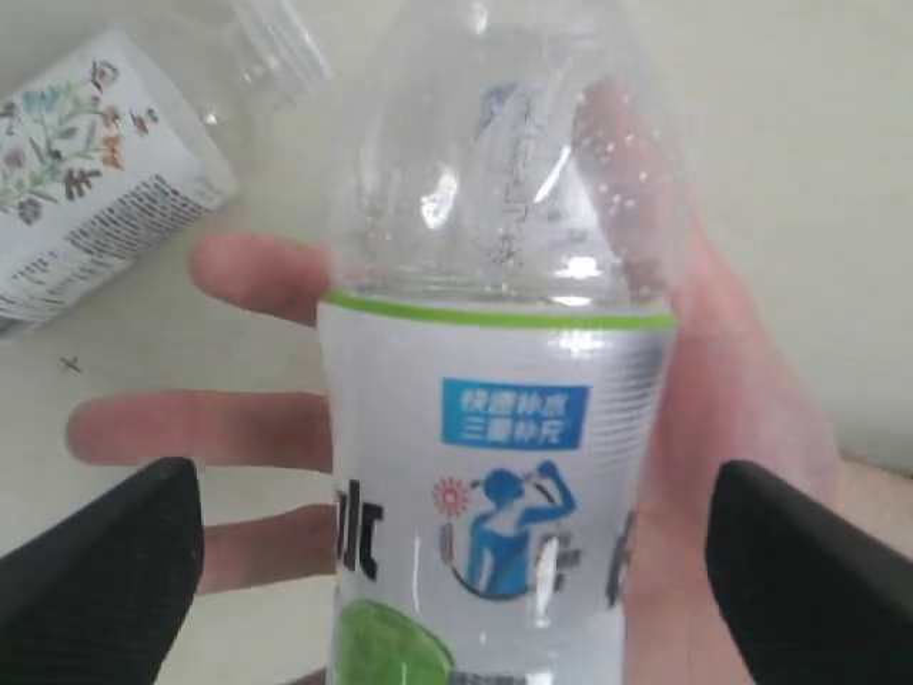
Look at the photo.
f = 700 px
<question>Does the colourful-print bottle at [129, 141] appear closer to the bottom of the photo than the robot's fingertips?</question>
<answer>no</answer>
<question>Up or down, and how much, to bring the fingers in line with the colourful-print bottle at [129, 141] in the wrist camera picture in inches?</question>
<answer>1.7 up</answer>
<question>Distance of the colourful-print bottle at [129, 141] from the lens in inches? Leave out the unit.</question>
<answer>9.5</answer>
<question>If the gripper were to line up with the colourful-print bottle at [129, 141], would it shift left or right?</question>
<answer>left</answer>
